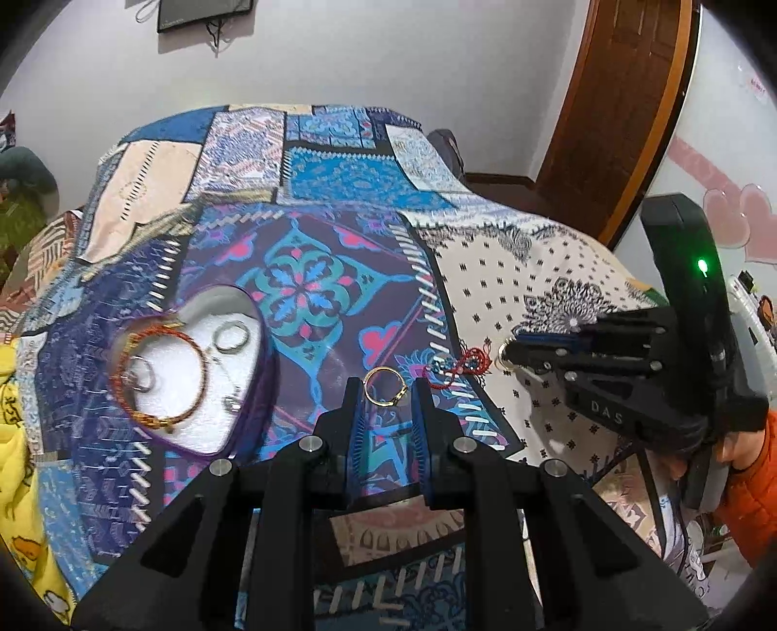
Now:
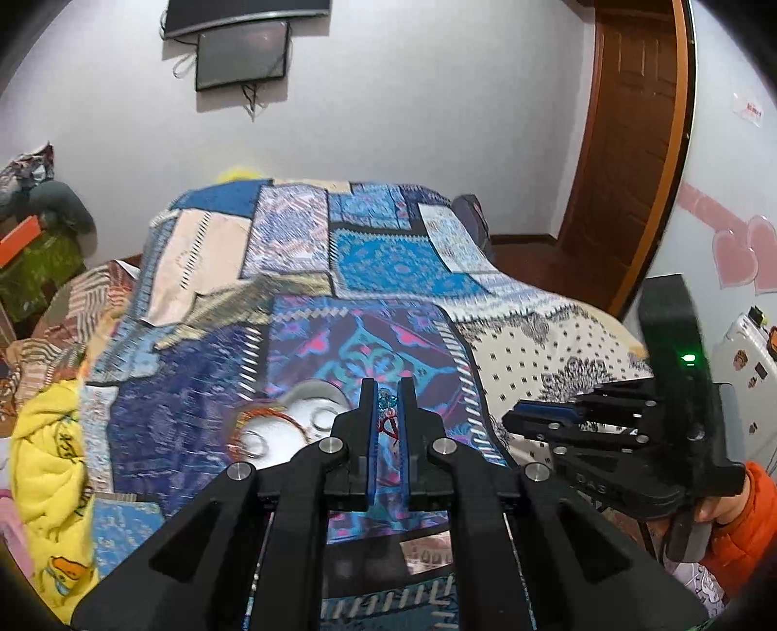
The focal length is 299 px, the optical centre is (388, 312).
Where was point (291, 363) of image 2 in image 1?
[207, 273]
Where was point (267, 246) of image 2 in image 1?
[216, 169]
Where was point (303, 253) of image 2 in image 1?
[253, 172]
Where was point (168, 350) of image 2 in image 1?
[91, 281]
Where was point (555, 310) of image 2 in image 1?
[537, 228]
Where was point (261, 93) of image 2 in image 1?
[226, 29]
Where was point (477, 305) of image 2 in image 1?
[445, 217]
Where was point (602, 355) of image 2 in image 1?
[597, 279]
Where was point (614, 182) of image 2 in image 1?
[599, 131]
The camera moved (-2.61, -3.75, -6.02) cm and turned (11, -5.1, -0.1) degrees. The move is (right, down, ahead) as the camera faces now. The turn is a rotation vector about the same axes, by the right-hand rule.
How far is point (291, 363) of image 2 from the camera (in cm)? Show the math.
In image 1: (207, 273)
Lens distortion: too large to triangulate
Depth ≈ 26.0 cm
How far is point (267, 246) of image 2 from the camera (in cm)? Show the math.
In image 1: (216, 169)
Lens distortion: too large to triangulate
Depth ≈ 54.6 cm
